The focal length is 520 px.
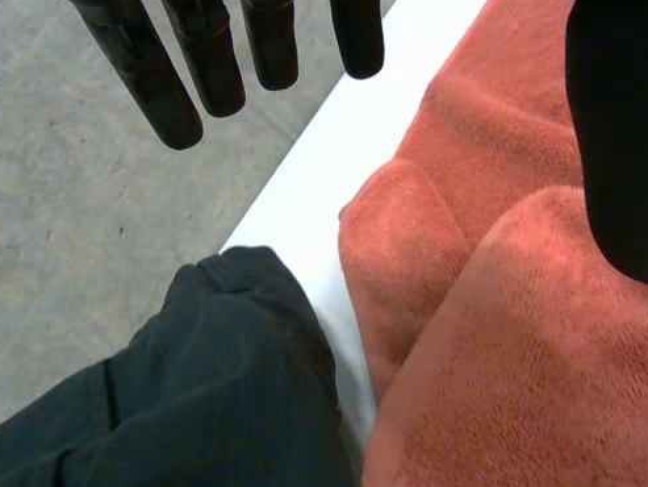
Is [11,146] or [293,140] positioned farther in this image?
[293,140]

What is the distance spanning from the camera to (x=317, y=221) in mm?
500

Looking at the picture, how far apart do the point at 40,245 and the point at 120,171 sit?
105mm

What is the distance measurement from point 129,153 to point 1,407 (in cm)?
27.7

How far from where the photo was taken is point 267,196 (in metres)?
0.603

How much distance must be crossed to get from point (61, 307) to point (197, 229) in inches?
6.17

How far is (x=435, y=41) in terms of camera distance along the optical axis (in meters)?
0.546

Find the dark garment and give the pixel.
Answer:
(204, 437)

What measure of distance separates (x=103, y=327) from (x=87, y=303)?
30 mm

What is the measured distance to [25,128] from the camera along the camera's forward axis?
50.6cm

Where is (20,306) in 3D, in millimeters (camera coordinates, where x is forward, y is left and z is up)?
(521, 294, -60)

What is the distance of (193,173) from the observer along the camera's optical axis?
58.7 centimetres

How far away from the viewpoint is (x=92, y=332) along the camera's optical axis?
0.555m

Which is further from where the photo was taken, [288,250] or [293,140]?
[293,140]

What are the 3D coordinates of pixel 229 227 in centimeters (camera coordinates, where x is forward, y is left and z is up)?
(61.1, 10.9, 1.9)

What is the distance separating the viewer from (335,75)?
25.92 inches

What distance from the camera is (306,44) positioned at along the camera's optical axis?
2.084 feet
